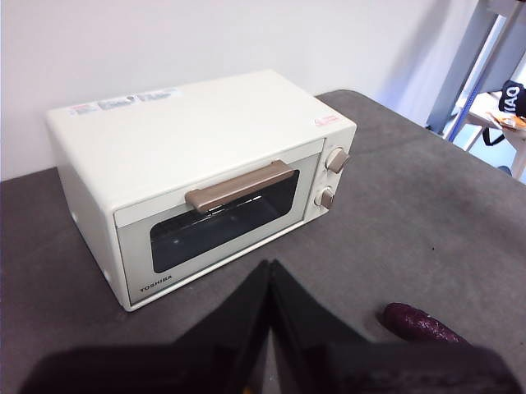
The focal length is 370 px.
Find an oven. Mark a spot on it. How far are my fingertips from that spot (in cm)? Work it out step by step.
Where the fingertips would meet: pixel (272, 287), depth ≈ 12.3 cm
Oven: pixel (205, 177), depth ≈ 40.6 cm
Forward = object depth - fingertip depth = 40.6 - 12.3 = 28.3 cm
Right of the fingertips ≈ -7.0 cm
Down from the fingertips ≈ -5.1 cm
Total distance = sqrt(forward^2 + right^2 + down^2) = sqrt(28.3^2 + (-7.0)^2 + (-5.1)^2) = 29.6 cm
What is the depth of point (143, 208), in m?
0.38
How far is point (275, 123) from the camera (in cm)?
50.8
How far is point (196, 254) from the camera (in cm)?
48.7
